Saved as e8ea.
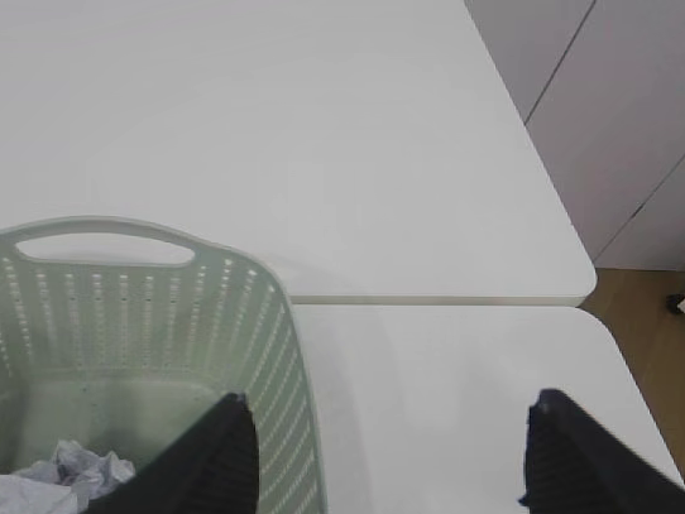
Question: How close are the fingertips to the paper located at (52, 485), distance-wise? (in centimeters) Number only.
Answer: 16.7

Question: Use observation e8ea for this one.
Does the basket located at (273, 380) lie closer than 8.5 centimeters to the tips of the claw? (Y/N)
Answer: N

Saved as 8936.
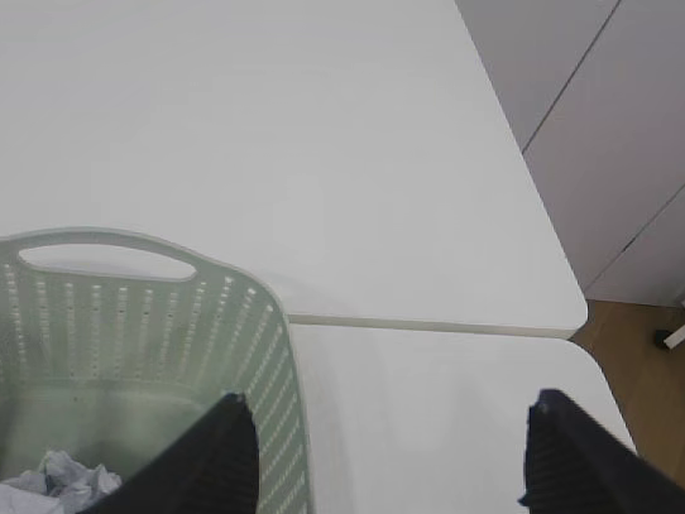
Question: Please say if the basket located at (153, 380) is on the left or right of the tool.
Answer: left

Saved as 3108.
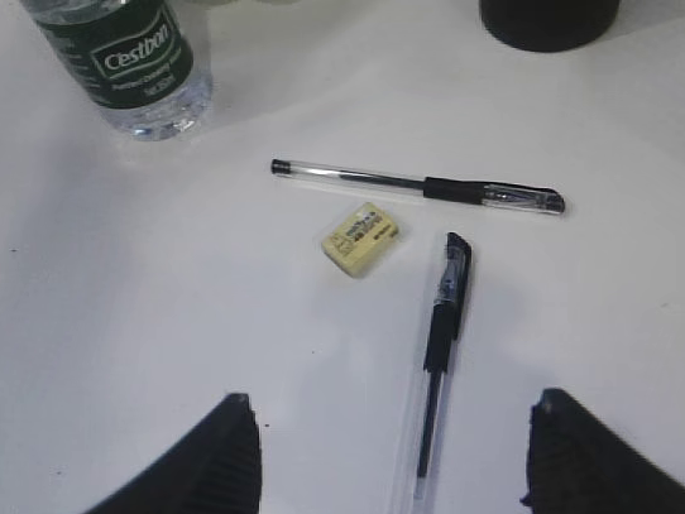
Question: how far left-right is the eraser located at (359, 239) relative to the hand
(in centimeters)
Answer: 1.1 left

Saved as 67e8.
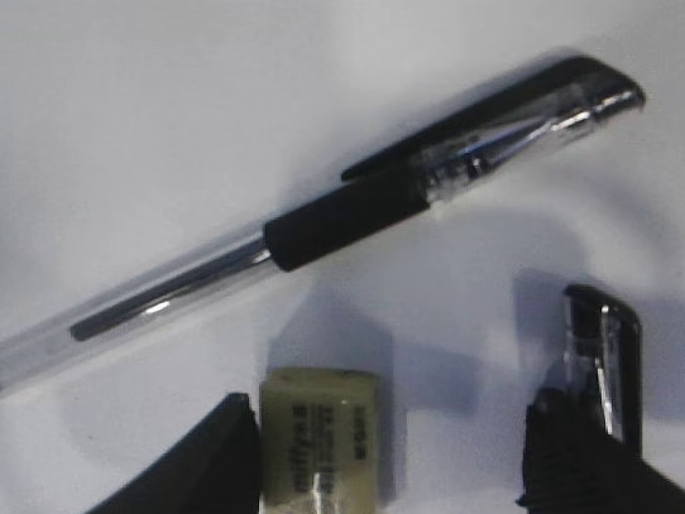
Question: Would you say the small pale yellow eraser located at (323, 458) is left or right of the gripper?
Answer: left

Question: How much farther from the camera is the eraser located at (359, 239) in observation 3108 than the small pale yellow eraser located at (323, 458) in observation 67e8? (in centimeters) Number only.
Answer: 17.5

